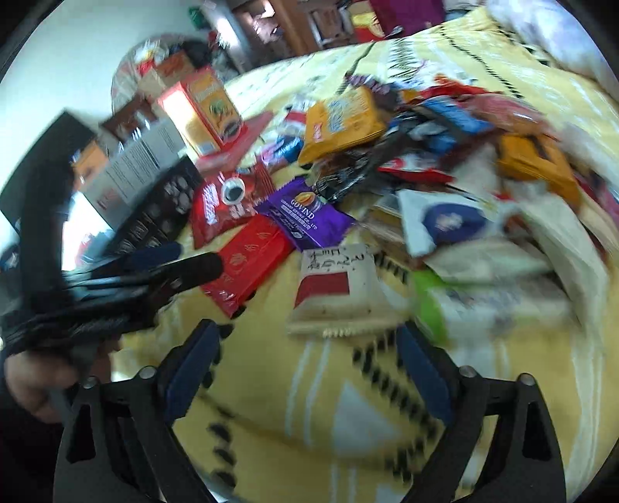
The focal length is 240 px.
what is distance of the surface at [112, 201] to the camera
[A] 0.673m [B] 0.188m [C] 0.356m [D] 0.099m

B

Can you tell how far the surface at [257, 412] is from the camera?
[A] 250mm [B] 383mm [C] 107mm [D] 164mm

C

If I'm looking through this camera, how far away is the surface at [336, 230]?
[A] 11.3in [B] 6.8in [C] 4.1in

B

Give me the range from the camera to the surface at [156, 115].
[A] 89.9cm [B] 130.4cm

B

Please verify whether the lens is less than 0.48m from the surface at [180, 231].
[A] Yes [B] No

A

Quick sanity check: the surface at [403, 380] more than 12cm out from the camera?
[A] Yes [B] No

B

